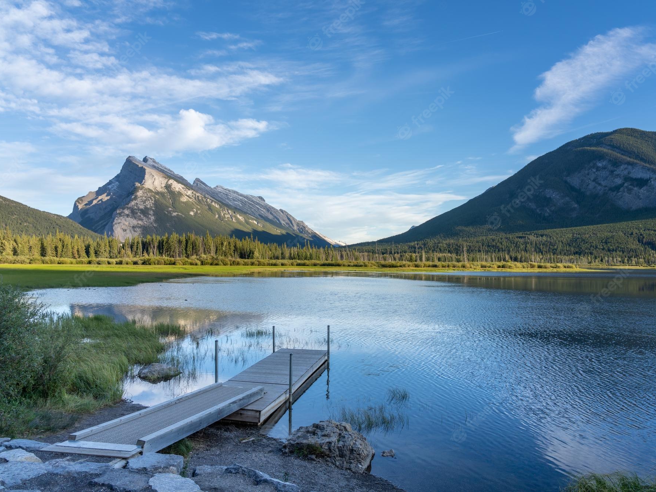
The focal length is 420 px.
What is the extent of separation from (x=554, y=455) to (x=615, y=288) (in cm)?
7051

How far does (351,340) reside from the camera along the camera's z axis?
2797cm

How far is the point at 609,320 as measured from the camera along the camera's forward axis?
35564 millimetres

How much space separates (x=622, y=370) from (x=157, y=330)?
90.9 ft

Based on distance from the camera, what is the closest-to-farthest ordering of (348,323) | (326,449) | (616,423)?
(326,449) → (616,423) → (348,323)

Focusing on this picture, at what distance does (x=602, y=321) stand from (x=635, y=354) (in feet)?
43.4

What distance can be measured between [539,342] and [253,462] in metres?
22.6

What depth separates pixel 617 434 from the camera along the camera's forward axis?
13.2 metres

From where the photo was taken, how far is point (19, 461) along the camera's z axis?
8074mm

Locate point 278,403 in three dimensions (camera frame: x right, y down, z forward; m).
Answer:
(-1.80, 5.81, 15.60)

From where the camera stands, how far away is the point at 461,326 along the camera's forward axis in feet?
109

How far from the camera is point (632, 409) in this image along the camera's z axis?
15.2m

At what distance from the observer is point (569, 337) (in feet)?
93.7

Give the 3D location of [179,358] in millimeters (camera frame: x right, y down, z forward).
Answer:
(-7777, 5928, 22461)

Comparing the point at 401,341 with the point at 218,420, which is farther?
the point at 401,341

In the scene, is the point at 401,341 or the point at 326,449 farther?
the point at 401,341

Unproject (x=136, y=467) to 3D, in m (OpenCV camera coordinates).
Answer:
(-3.72, 4.33, 8.39)

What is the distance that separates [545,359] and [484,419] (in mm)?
10445

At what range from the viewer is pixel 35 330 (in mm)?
12586

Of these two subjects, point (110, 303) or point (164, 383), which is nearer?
point (164, 383)

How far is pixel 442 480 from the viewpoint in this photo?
10.8 m

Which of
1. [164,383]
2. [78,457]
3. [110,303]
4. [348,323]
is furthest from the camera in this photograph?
[110,303]

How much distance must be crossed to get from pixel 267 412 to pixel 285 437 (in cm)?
140
